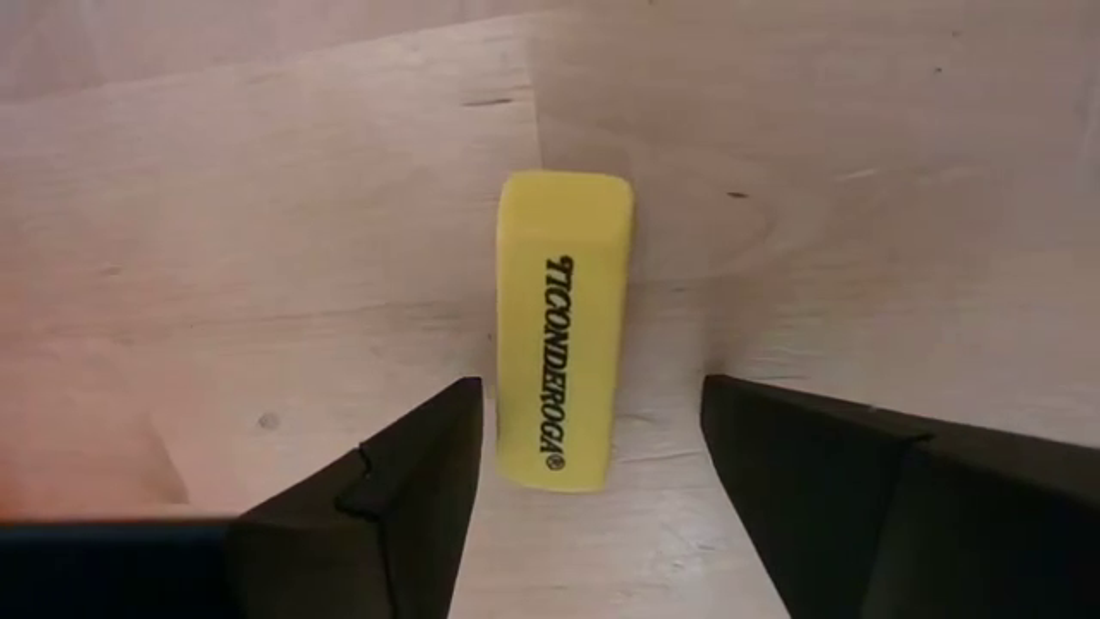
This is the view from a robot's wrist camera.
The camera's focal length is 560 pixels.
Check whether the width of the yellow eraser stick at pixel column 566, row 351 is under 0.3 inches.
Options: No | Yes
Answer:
No
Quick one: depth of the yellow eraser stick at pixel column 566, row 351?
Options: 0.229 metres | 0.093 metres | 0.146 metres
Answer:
0.093 metres
